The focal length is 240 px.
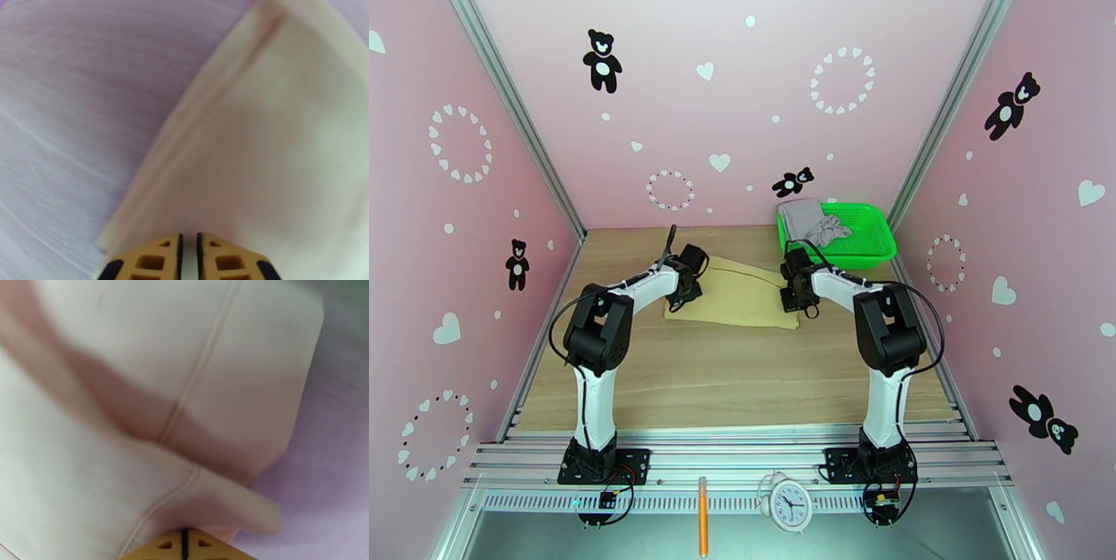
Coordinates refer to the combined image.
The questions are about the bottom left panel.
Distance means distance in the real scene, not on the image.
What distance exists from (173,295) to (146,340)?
0.020 meters

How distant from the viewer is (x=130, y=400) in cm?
8.7

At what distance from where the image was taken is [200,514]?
87 mm

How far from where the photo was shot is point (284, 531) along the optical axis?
9.7 cm

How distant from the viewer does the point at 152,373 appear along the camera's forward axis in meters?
0.086

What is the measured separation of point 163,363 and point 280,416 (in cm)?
4.9

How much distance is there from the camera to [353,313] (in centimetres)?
8.1

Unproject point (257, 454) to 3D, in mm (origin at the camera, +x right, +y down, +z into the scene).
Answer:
(29, 13, 91)

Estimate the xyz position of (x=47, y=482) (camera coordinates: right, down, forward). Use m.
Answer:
(-0.059, 0.027, 0.088)

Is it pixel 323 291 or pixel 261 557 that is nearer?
pixel 323 291

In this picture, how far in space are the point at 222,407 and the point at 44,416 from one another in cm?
7.0

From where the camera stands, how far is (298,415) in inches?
3.47

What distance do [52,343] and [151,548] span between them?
0.290 feet

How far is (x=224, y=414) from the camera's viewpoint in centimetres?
8.8

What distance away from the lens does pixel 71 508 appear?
8.9 centimetres

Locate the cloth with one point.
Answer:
(90, 385)
